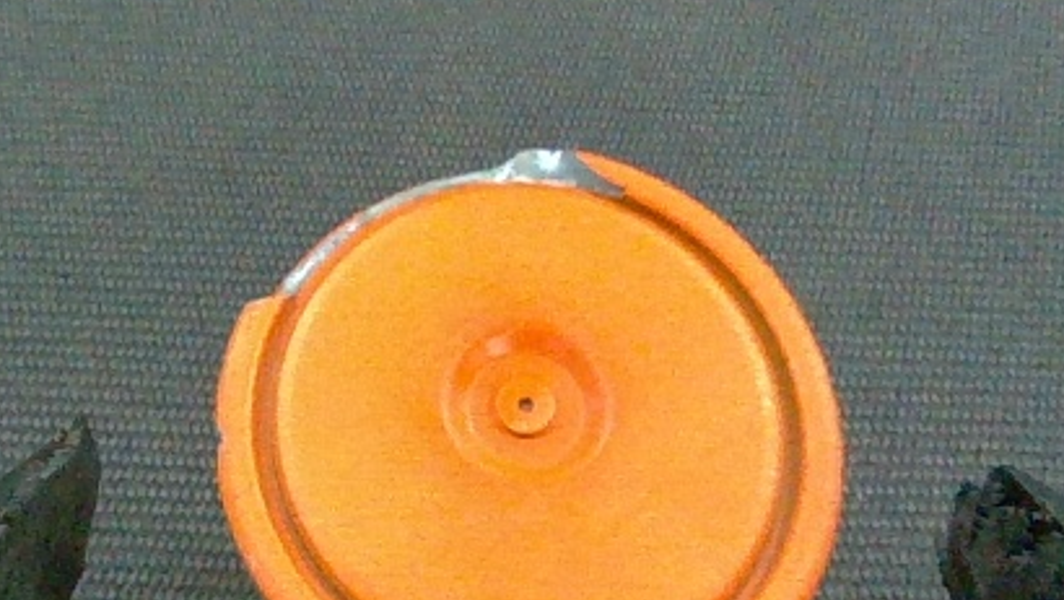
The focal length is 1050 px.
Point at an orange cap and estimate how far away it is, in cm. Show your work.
Pixel: (533, 429)
Opposite edges: (265, 594), (806, 324)
Size in pixels = √((806 − 265)² + (594 − 324)²) = 605 px
Physical size ≈ 4.5 cm
Depth = focal length × physical size / size in pixels = 1050 × 4.5 / 605 = 7.8 cm
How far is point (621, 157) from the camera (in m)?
0.188
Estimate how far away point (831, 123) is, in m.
0.194
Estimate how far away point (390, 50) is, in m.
0.202
